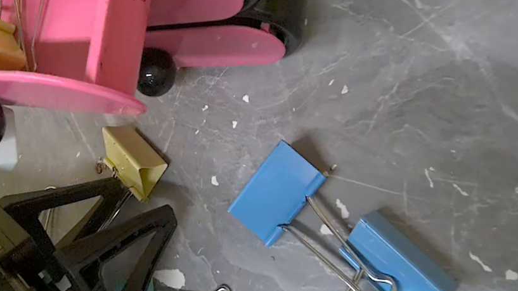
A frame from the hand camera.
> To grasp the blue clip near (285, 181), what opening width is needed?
To fit around the blue clip near (285, 181), the fingers should spread 3.3cm.
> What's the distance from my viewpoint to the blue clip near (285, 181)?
Relative to the camera, the blue clip near (285, 181) sits at a depth of 24.8cm.
